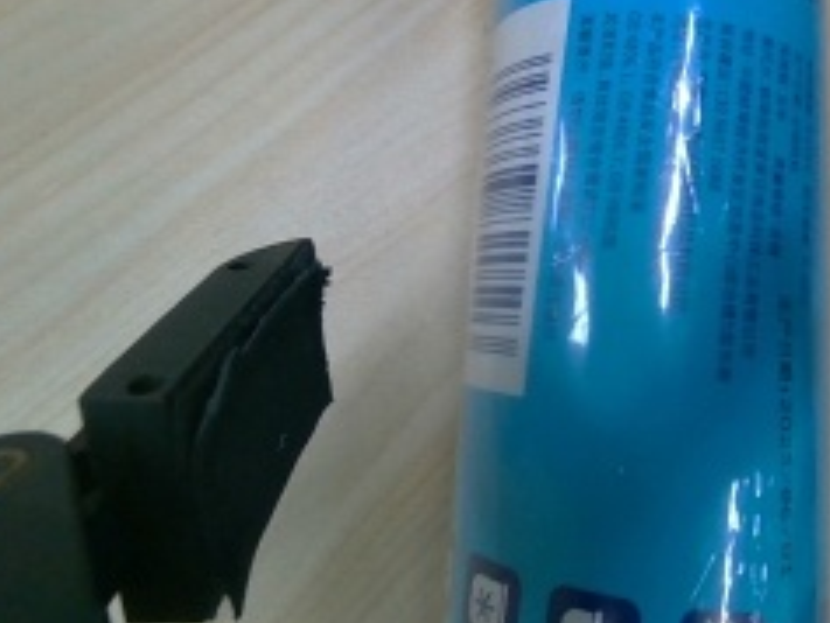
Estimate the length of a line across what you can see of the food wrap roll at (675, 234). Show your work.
Actual size ≈ 5.0 cm
Edge pixels: (478, 234), (821, 234)
Apparent size = 821 - 478 = 343 px
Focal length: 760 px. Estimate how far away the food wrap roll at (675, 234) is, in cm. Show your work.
Depth = focal length * actual size / apparent size = 760 * 5.0 / 343 = 11.1 cm
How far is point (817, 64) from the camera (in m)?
0.11
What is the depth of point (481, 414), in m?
0.11
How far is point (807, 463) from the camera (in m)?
0.10
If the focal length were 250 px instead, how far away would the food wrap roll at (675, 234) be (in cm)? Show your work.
Depth = focal length * actual size / apparent size = 250 * 5.0 / 343 = 3.6 cm
